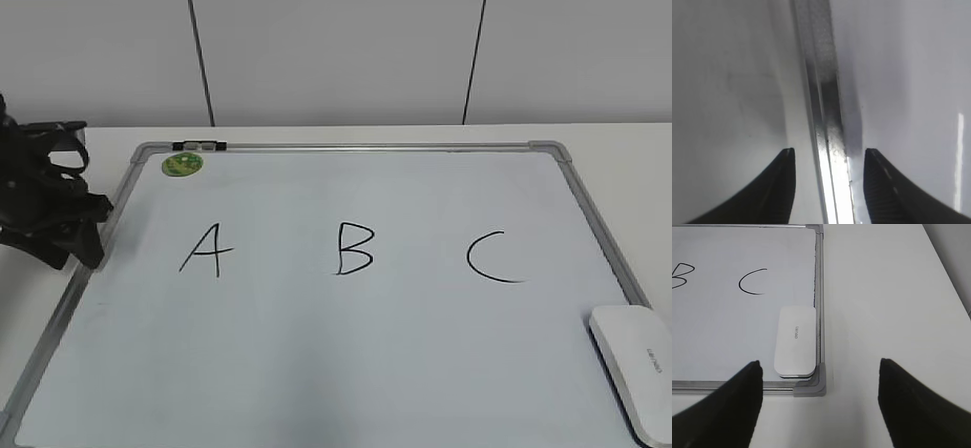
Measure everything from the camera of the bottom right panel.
lateral move to align with the eraser @ column 796, row 342	0.034 metres left
forward fingertip travel left to the eraser @ column 796, row 342	0.214 metres
